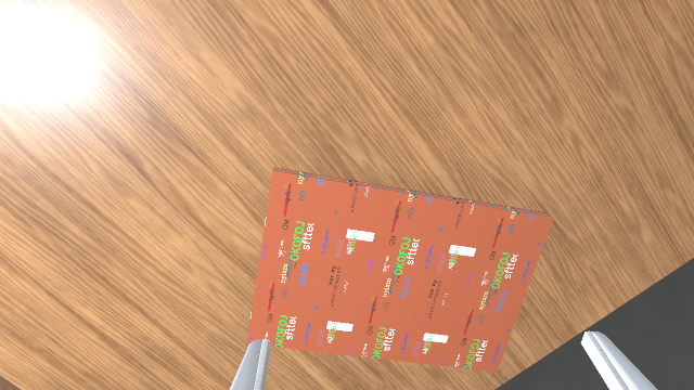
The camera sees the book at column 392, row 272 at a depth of 0.385 meters.
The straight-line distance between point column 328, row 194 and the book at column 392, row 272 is 0.090 meters.
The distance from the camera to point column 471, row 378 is 0.443 meters.
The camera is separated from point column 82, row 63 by 0.321 meters.
